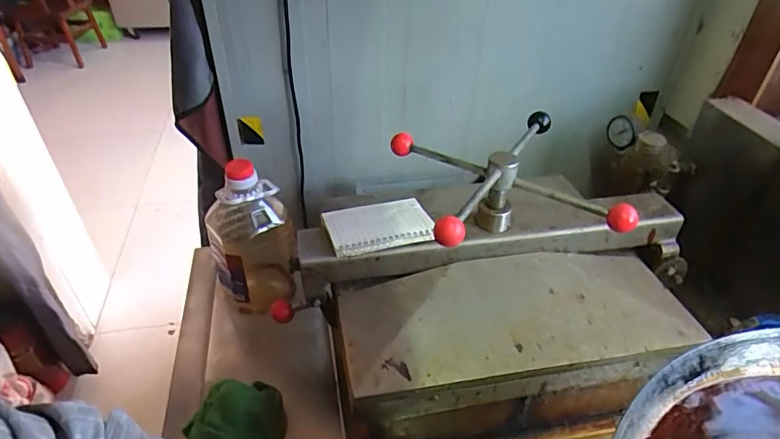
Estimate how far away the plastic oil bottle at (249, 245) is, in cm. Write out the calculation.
Endpoints: (231, 160), (270, 310)
True size ≈ 25.5 cm
Size in the image = √((270 - 231)² + (310 - 160)²) = 155 px
Focal length ≈ 490 px
Distance = focal length · true size / size in the image = 490 · 25.5 / 155 = 80.6 cm
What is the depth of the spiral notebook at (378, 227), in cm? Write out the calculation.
Endpoints: (328, 237), (431, 218)
True size ≈ 14.5 cm
Size in the image = √((431 - 328)² + (237 - 218)²) = 105 px
Distance = focal length · true size / size in the image = 490 · 14.5 / 105 = 67.7 cm
